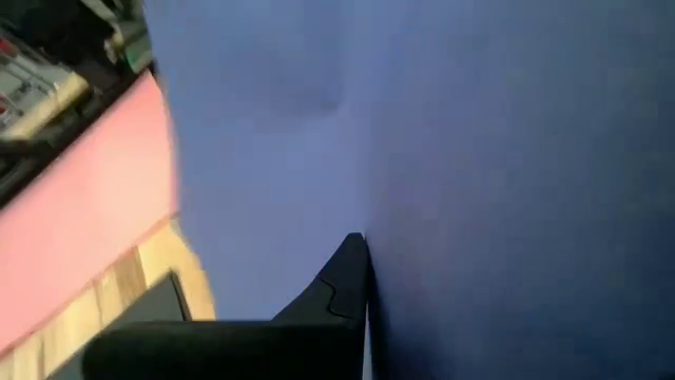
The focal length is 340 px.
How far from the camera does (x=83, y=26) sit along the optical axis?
0.421 meters

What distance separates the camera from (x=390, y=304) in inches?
3.04

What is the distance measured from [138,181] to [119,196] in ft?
0.098

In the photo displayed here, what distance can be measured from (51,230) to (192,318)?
27.6 centimetres

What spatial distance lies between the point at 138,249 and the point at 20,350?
0.168m

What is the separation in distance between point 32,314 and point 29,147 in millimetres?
224

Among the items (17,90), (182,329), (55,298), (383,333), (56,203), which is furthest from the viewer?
(17,90)

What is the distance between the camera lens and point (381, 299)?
82mm

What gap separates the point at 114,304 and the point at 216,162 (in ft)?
0.829

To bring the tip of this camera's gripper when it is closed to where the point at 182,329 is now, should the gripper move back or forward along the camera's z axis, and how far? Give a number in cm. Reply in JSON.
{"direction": "back", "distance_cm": 7.6}

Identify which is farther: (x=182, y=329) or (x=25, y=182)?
(x=25, y=182)

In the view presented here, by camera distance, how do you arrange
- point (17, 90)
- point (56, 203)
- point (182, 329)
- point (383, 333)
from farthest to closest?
point (17, 90)
point (56, 203)
point (383, 333)
point (182, 329)

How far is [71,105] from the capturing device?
19.16 inches

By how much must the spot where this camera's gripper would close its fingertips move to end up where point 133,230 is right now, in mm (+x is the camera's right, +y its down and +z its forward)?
(-221, 24, 246)

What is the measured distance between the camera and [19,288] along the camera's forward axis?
398 mm

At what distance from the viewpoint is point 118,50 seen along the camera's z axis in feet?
1.511

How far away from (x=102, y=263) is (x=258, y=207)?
301 mm

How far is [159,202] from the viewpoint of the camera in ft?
1.166

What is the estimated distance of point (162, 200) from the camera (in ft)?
1.164

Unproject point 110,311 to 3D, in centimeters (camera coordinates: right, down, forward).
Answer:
(-21.4, 11.6, 32.3)

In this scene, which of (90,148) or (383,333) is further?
(90,148)

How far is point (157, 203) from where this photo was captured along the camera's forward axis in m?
0.357

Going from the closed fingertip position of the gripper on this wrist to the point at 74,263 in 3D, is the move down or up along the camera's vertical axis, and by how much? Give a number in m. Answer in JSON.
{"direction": "down", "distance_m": 0.063}

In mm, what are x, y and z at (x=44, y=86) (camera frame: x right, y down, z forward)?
(-1855, -664, 2168)

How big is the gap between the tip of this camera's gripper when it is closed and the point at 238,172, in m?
0.079

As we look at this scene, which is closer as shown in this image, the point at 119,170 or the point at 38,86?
the point at 119,170

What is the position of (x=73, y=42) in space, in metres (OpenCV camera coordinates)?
(-0.319, -0.179, 0.413)
